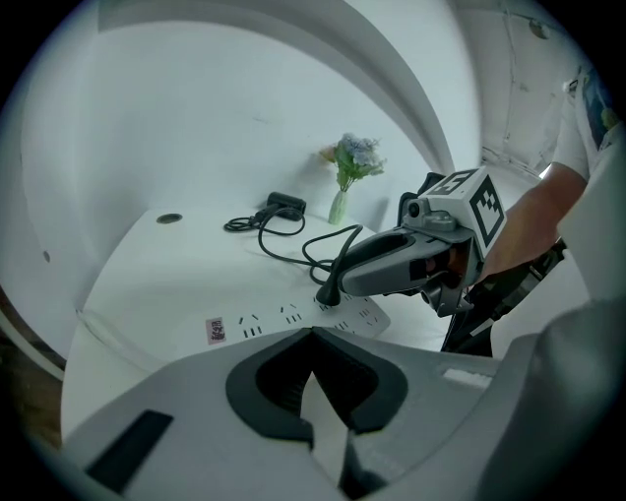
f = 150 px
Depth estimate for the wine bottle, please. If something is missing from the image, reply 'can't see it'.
can't see it
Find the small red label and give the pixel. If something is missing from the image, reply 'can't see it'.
215,330
